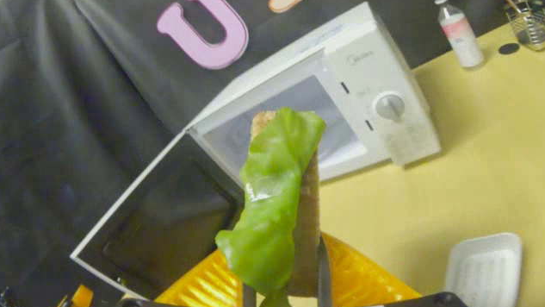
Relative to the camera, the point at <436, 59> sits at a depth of 25.8 inches.
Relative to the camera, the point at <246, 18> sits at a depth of 26.2 inches.
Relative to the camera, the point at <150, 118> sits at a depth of 41.3 inches.
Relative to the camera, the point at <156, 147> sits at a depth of 41.6 inches.
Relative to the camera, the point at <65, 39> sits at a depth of 32.4 inches.
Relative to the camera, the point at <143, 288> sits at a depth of 12.5 inches.
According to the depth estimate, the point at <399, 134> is 15.1 inches from the camera.
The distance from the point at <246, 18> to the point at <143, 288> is 28.5 inches.
